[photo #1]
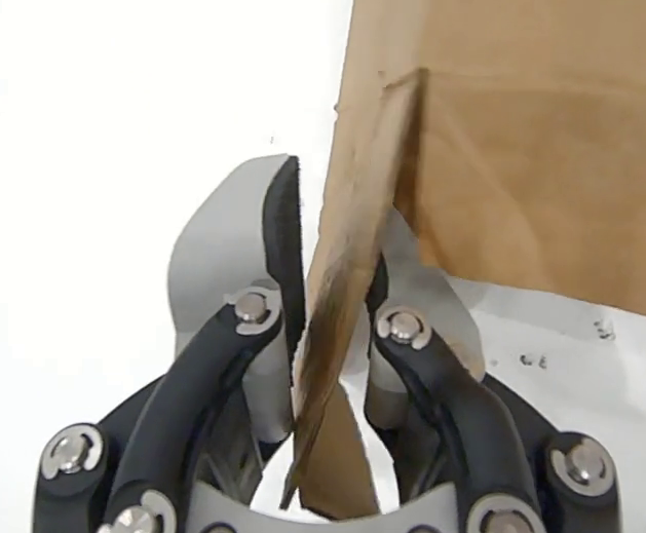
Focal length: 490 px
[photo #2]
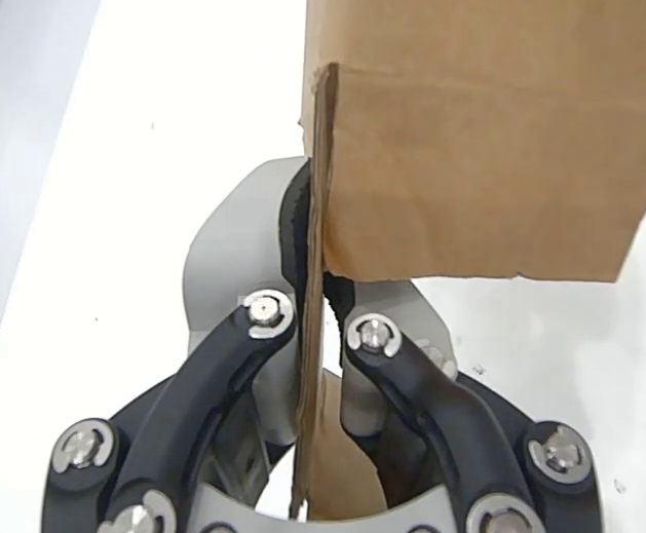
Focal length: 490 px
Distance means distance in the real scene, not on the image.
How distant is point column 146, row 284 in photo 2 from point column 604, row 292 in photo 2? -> Approximately 0.313 m
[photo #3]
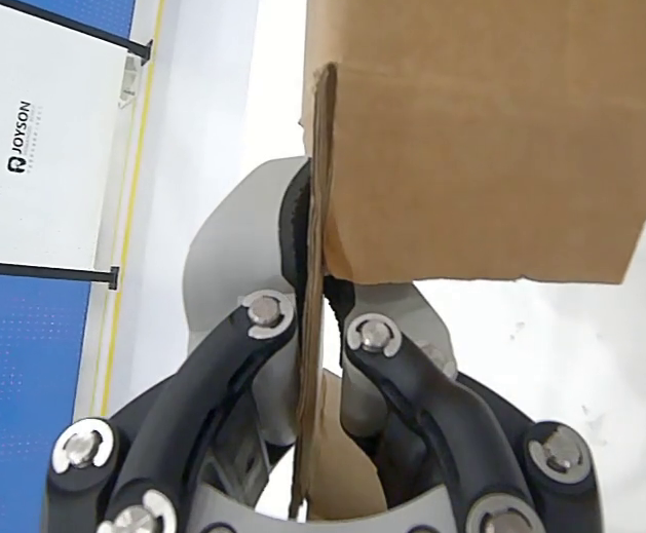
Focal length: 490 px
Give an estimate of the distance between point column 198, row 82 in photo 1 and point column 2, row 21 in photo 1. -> Approximately 0.118 m
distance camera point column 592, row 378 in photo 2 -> Approximately 0.239 m
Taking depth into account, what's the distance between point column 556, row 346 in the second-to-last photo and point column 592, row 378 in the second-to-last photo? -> Approximately 0.021 m
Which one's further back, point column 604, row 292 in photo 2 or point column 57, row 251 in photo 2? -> Point column 57, row 251 in photo 2
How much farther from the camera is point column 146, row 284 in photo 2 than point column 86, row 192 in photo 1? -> 0.188 m
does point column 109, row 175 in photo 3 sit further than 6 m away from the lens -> No
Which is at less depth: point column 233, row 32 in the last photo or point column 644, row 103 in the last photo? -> Point column 644, row 103 in the last photo
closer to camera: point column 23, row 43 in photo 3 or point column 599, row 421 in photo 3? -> Point column 599, row 421 in photo 3
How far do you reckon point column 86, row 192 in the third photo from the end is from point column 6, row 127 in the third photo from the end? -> Approximately 0.059 m
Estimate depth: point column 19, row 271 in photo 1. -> Approximately 0.224 m
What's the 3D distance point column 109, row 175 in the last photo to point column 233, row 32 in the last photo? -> Approximately 1.145 m
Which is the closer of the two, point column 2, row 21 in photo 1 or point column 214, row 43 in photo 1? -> Point column 214, row 43 in photo 1
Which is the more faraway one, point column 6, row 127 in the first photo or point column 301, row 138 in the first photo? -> Point column 6, row 127 in the first photo
